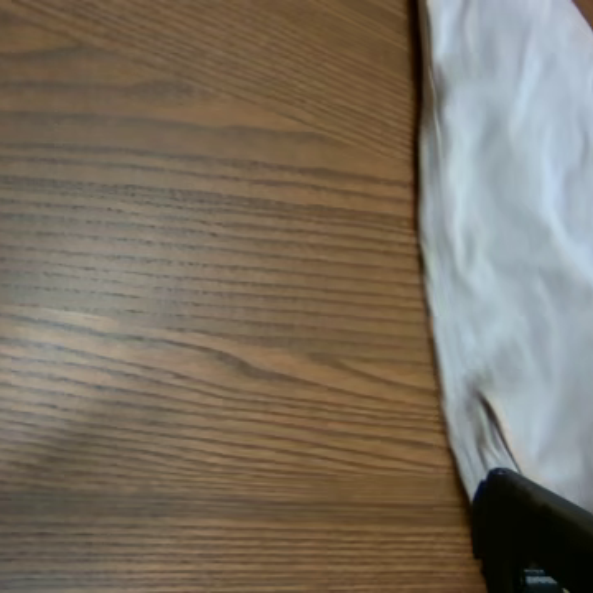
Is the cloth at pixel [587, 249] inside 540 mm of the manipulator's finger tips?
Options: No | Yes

Yes

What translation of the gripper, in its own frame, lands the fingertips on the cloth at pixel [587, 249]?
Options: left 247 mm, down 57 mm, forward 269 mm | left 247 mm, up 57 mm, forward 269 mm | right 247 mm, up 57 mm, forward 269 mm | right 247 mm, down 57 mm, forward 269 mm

right 247 mm, down 57 mm, forward 269 mm

